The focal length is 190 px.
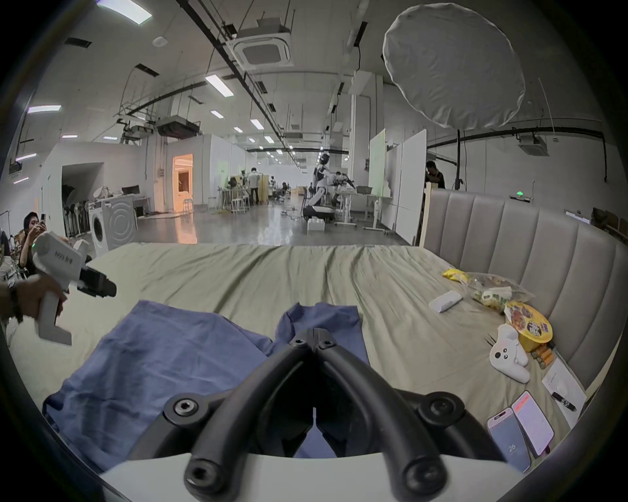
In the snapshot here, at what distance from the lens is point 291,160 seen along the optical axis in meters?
6.59

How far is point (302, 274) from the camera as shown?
0.62 meters

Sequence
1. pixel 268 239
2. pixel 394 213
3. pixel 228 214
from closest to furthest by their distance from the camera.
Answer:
1. pixel 268 239
2. pixel 394 213
3. pixel 228 214

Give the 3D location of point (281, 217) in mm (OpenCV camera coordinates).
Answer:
(-852, -898, 4790)

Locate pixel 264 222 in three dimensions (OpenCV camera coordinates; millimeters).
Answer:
(-1137, -665, 4150)

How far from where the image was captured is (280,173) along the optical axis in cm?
649.0

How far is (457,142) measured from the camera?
3.117 ft

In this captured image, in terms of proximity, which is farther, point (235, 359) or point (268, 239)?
point (268, 239)

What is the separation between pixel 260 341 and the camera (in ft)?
1.08

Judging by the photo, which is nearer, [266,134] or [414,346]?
[414,346]

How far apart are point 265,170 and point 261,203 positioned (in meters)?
1.34

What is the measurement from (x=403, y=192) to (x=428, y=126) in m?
5.72

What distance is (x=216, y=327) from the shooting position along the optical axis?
1.133 feet

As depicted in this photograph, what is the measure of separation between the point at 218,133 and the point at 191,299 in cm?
817.4

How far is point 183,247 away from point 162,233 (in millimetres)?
3595

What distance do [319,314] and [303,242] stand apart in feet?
7.86

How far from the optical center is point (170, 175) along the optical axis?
5.39m

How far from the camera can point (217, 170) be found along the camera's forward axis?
19.652 feet

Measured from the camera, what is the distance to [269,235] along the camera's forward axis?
3.18 metres

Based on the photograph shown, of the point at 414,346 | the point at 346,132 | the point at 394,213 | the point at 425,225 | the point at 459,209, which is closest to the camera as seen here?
the point at 414,346

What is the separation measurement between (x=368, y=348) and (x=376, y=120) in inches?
259.35

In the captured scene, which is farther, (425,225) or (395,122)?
(395,122)

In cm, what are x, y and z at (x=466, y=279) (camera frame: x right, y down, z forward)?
(56.4, 10.4, 53.4)
